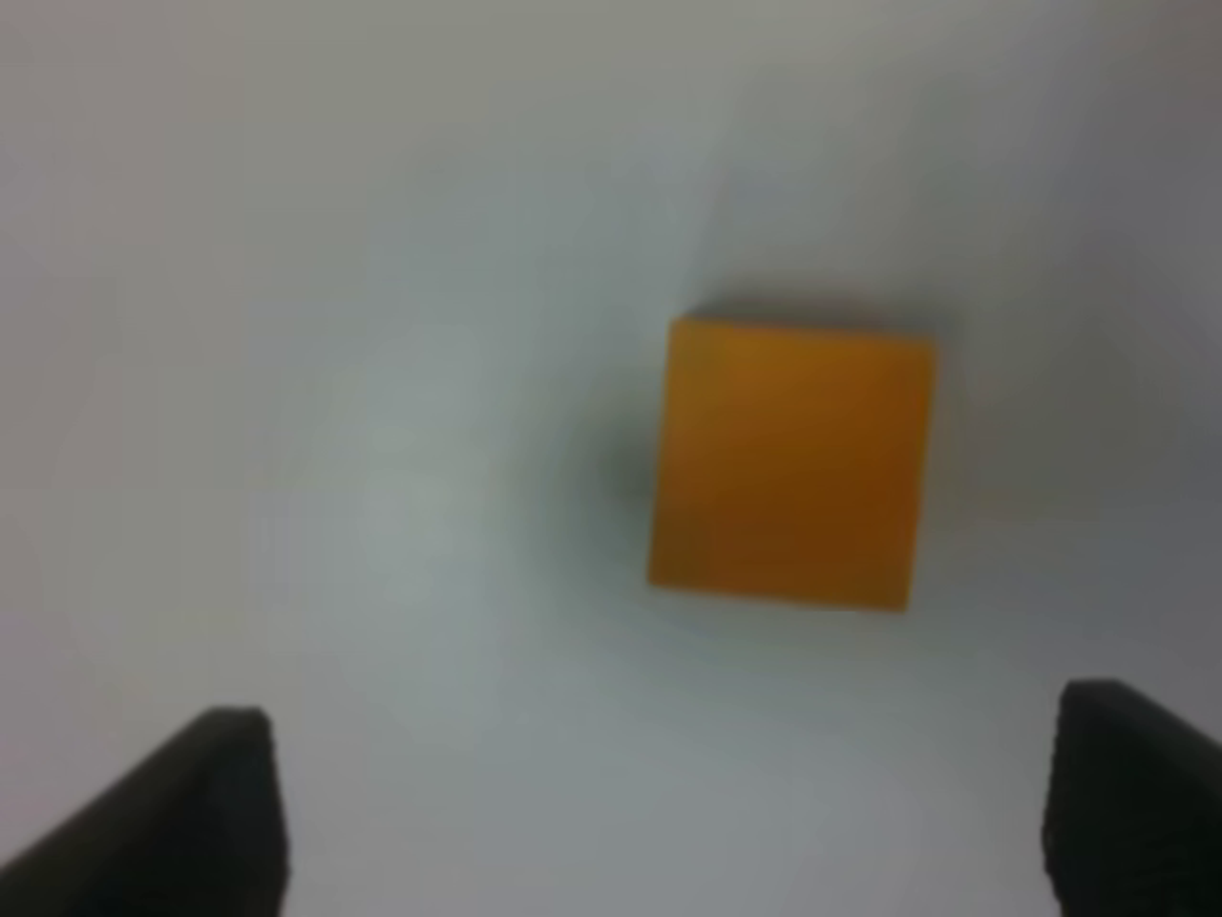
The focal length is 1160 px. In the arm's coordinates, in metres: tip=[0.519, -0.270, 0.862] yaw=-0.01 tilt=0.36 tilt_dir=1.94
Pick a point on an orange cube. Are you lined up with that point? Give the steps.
Orange cube: at (793, 465)
Spot straight below the gripper: (680, 592)
Gap right in the image ~ 0.018 m
Gap up in the image ~ 0.025 m
Image right, in the arm's axes = (cos(yaw), sin(yaw)) = (cos(-0.01), sin(-0.01)) = (1.000, -0.010)
Image up, in the arm's axes = (-sin(yaw), cos(yaw)) = (0.010, 1.000)
Move = gap right * image right + gap up * image up = 0.018 * (1.000, -0.010) + 0.025 * (0.010, 1.000) = (0.018, 0.025) m
Goal = tip + move = (0.519, -0.270) + (0.018, 0.025) = (0.537, -0.245) m
Length of the move = sqrt(0.018**2 + 0.025**2) = 0.031 m
Lined up (within 0.02 m)? 0.031 >= 0.02, so no
